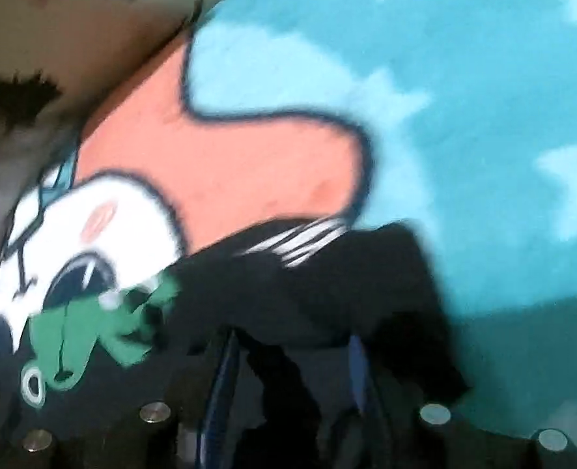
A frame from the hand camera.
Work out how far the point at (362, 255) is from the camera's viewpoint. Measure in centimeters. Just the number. 15.0
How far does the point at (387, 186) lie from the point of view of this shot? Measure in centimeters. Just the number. 16.3
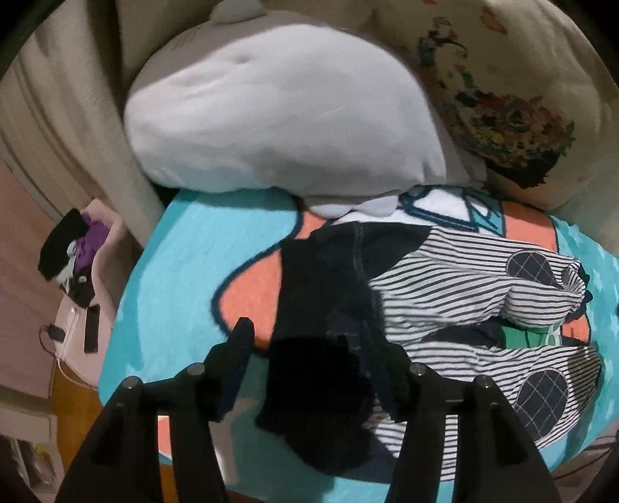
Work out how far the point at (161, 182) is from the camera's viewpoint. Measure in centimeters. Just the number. 24.9
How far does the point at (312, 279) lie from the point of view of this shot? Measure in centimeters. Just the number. 20.3
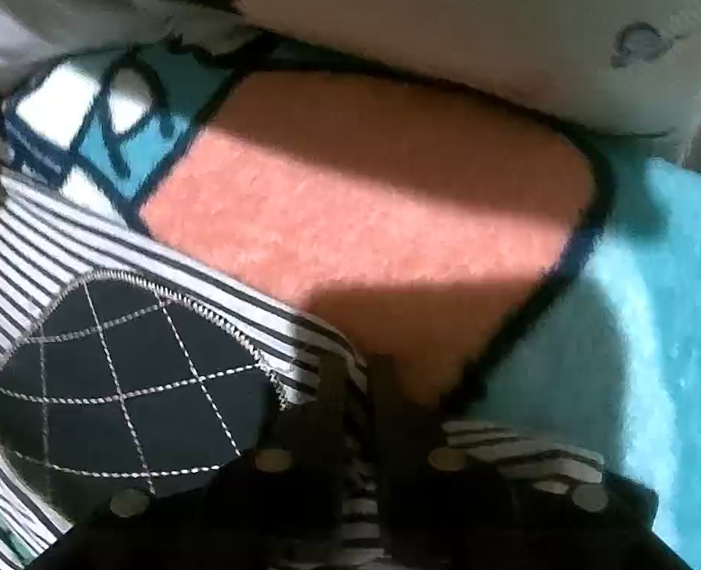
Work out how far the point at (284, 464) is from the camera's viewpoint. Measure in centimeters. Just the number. 8.4
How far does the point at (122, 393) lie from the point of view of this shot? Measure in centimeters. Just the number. 12.8
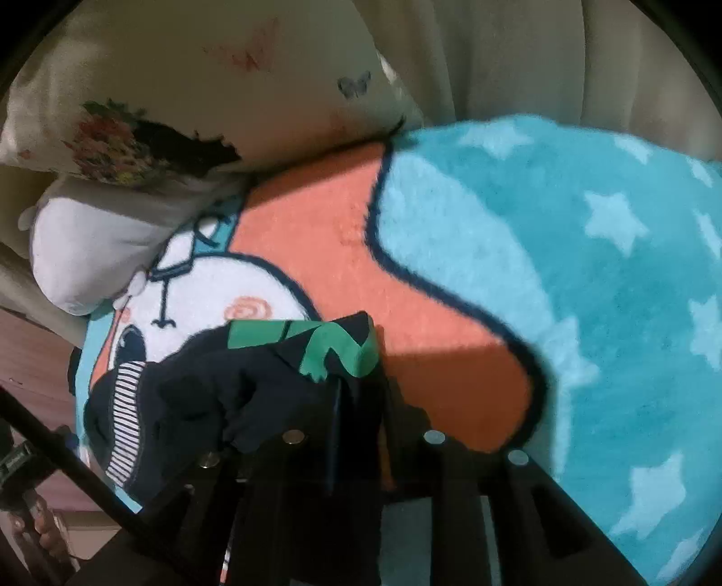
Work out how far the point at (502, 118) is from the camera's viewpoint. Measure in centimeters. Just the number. 15.6
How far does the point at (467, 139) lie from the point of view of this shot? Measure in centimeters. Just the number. 15.6
